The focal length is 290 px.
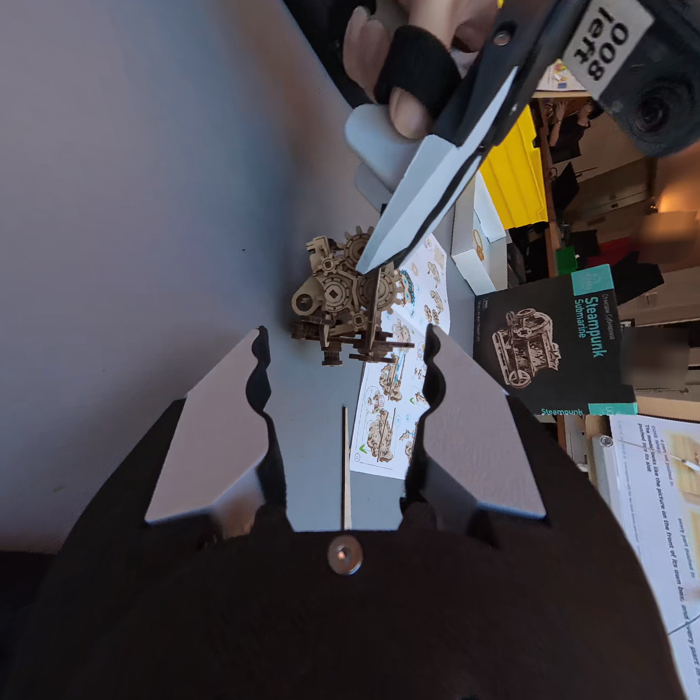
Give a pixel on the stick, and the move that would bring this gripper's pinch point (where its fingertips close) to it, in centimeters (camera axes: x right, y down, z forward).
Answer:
(345, 466), offset (-0.1, 9.7, 5.8)

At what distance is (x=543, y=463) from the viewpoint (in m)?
0.070

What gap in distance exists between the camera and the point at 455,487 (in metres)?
0.065

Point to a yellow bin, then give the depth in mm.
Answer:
[511, 170], 480 mm

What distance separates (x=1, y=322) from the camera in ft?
0.328

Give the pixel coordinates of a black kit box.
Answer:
[549, 341]

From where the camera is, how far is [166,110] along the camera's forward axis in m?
0.151

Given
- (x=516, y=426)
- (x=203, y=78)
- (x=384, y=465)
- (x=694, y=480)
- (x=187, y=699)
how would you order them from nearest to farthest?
1. (x=187, y=699)
2. (x=516, y=426)
3. (x=203, y=78)
4. (x=384, y=465)
5. (x=694, y=480)

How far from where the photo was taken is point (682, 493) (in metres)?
0.333

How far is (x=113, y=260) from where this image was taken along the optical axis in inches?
4.95

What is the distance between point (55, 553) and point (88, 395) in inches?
2.15

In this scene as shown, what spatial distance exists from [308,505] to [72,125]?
221 millimetres

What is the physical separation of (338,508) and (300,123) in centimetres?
28.7

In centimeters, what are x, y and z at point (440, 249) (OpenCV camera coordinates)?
(12.6, -13.9, 40.5)

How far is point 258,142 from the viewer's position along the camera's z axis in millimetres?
193

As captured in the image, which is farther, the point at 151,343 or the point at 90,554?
the point at 151,343

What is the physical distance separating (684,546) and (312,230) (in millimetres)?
493

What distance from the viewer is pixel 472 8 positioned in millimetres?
135

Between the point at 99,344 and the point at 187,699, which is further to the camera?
the point at 99,344

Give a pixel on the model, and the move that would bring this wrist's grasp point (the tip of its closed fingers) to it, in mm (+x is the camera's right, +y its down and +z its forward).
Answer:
(333, 295), offset (-7, -16, 4)

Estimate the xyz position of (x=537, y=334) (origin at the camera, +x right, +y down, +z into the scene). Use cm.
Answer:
(25.6, -2.1, 40.0)

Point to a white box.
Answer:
(477, 246)
